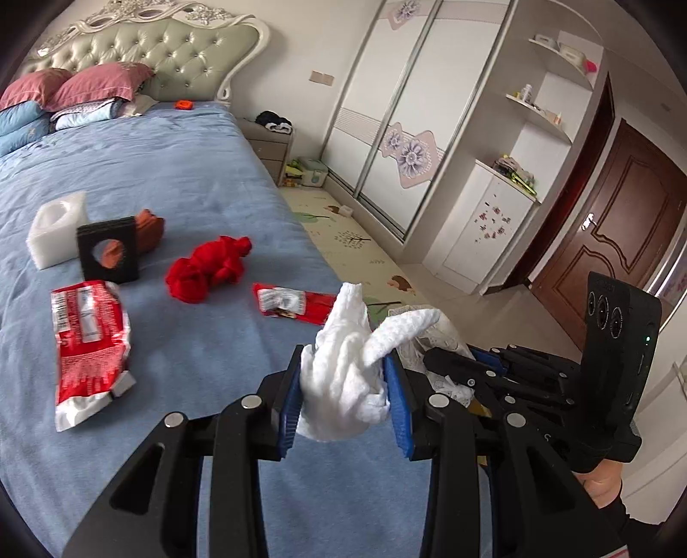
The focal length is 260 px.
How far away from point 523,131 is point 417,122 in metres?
0.697

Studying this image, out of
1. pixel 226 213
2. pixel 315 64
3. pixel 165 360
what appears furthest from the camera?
pixel 315 64

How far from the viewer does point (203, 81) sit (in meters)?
1.111

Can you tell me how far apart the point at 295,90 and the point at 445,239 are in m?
1.555

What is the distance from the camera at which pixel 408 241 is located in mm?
1431

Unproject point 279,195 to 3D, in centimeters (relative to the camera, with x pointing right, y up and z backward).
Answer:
(-12.8, 17.9, -48.5)

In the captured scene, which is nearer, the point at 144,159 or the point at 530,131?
the point at 144,159

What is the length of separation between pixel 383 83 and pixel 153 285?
186.7 cm

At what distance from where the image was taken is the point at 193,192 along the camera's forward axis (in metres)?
0.375

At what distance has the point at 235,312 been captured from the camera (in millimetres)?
232

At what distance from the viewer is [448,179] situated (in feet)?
3.985

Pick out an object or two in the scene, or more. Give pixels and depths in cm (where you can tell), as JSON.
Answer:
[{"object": "white foam block", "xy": [56, 228]}, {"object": "small red wrapper", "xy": [292, 303], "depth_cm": 23.7}, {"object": "crumpled white tissue", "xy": [343, 361], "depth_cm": 10.0}, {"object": "blue bed", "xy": [180, 172], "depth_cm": 41.5}]

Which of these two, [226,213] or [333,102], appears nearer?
[226,213]

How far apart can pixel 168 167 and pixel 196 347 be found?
17.81 inches

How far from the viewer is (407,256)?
1.509 meters

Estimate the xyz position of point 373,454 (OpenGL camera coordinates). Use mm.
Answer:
(21, -124, -168)

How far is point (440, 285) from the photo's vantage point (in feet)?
4.915

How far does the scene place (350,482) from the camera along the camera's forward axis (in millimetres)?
146
